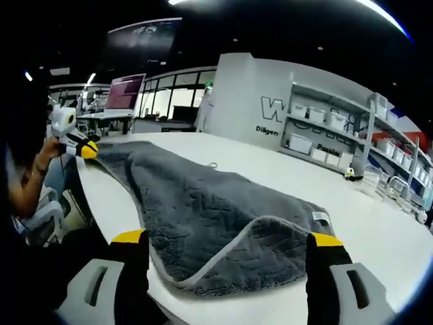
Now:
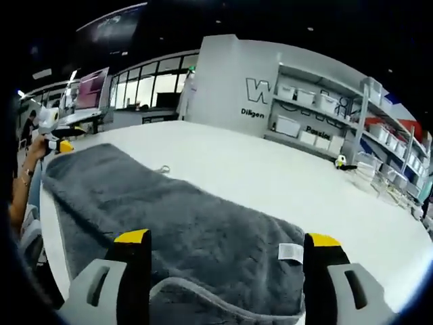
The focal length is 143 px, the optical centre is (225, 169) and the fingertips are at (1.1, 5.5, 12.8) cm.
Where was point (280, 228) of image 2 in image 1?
[310, 205]
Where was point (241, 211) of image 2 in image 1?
[280, 194]
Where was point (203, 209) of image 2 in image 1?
[255, 191]
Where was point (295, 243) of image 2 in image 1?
[322, 212]
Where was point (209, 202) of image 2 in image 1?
[257, 187]
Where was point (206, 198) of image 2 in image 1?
[255, 185]
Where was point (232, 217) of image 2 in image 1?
[276, 197]
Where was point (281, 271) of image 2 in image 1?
[317, 227]
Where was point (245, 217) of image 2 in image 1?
[284, 198]
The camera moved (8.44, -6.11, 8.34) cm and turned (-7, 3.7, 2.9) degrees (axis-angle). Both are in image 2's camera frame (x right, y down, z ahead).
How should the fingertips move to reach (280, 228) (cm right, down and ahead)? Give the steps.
Same point in image 1: (310, 205)
Lens distortion: significant, but it mostly cancels in the depth
Corrected for the turn = (310, 205) rotated by (7, -3.7, -2.9) degrees = (298, 182)
Shift in y = 182 - 228 = -46 px
Pixels from centre = 182 - 169 = 13 px
Depth = (focal length × move down - pixels from centre × move ahead) / shift = (143 × (-6.11) - 13 × 8.34) / (-46) = (-873.73 - 108.42) / (-46) = -982.15 / (-46) = 21.4 cm
Right of the camera ≈ 9.3 cm
Down from the camera ≈ 10.0 cm
From the fingertips = (right, down, depth) - fingertips = (9.3, 10.0, 21.4) - (1.1, 5.5, 12.8) = (8.2, 4.5, 8.6) cm
Is that point where the fingertips would close? no
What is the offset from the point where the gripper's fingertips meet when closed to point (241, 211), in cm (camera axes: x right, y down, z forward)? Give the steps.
Same point in image 1: (280, 194)
Lens distortion: small
Corrected for the turn = (280, 194) rotated by (7, -3.7, -2.9) degrees = (270, 173)
Shift in y = 173 - 211 = -38 px
Pixels from centre = 173 - 169 = 4 px
Depth = (focal length × move down - pixels from centre × move ahead) / shift = (143 × (-6.11) - 4 × 8.34) / (-38) = (-873.73 - 33.36) / (-38) = -907.09 / (-38) = 23.9 cm
Right of the camera ≈ 2.8 cm
Down from the camera ≈ 7.3 cm
From the fingertips = (right, down, depth) - fingertips = (2.8, 7.3, 23.9) - (1.1, 5.5, 12.8) = (1.7, 1.8, 11.1) cm
Is that point where the fingertips would close? no
